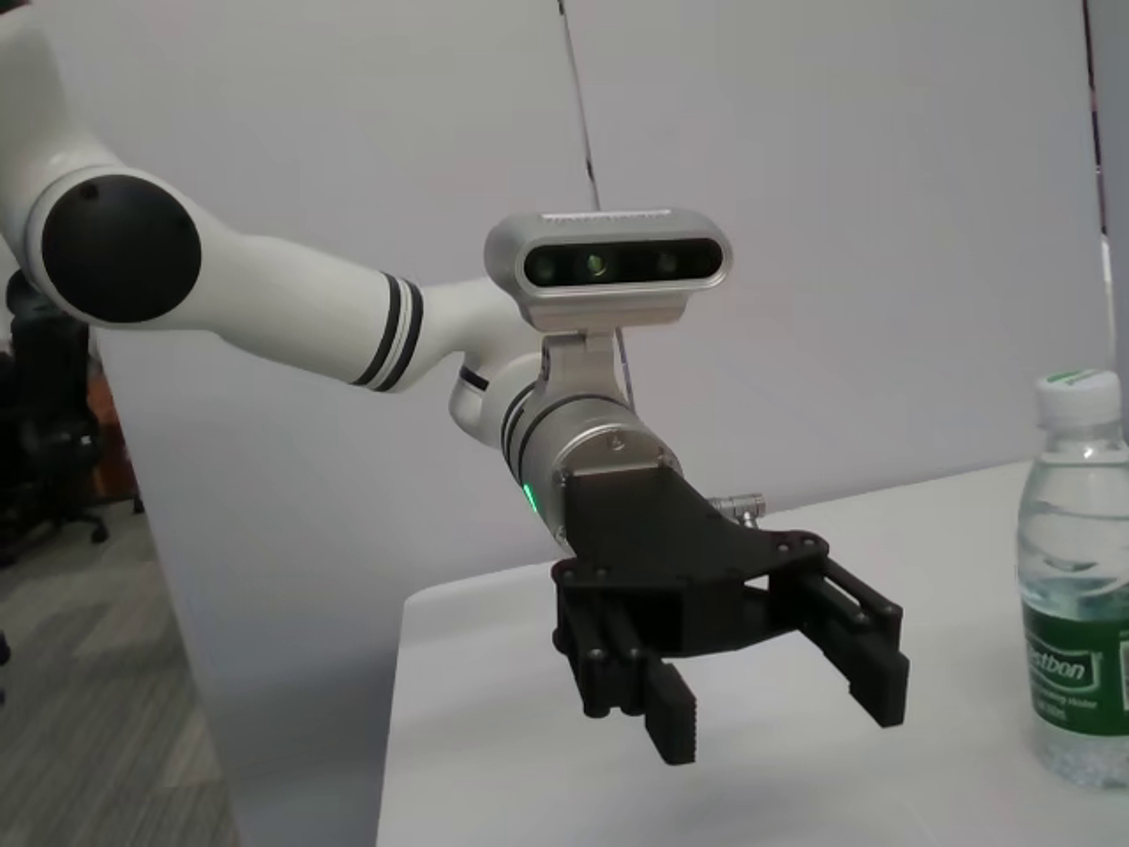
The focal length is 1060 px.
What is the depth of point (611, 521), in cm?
39.5
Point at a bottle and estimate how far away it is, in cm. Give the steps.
Location: (1076, 602)
Endpoints: (1071, 373), (1071, 782)
Size in pixels = 782 − 373 = 409 px
True size ≈ 18.4 cm
Distance = focal length × true size / size in pixels = 1060 × 18.4 / 409 = 47.7 cm
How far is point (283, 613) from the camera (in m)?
0.874
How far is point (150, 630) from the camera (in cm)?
292.7
